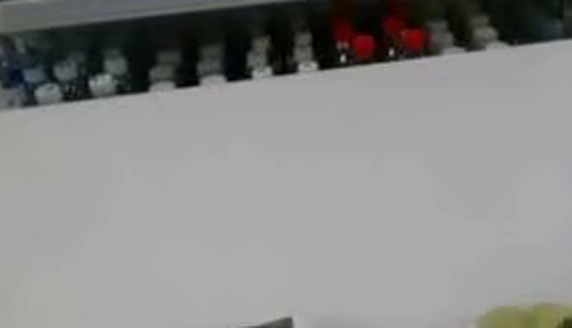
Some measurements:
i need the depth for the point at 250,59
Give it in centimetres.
104.0 centimetres

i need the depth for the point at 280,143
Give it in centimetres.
36.9 centimetres

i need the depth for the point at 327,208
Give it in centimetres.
31.3 centimetres

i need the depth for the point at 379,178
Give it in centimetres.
32.8 centimetres

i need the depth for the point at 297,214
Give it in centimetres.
31.2 centimetres

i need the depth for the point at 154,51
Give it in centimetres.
110.8 centimetres

